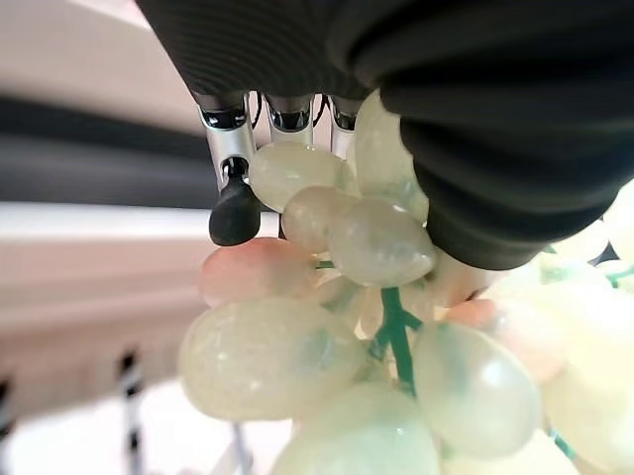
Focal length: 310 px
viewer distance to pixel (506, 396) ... 0.06 metres
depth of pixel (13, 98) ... 0.16 metres
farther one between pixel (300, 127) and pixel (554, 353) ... Pixel (300, 127)
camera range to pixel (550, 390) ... 0.07 metres
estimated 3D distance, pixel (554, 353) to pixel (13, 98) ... 0.25 metres
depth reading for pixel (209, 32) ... 0.06 metres
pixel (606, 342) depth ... 0.07 metres
